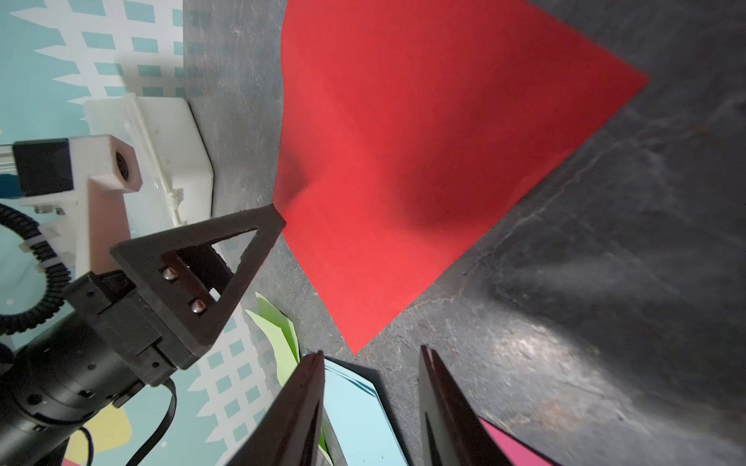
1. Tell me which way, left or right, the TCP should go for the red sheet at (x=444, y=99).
right
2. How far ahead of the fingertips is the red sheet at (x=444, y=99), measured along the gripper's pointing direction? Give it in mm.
~38 mm
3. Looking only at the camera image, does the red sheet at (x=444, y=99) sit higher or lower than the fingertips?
higher
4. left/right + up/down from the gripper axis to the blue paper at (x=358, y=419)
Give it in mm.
9 mm left, then 159 mm down
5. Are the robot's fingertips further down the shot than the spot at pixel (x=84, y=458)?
no
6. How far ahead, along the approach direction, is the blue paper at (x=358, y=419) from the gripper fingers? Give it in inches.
~2.9 in
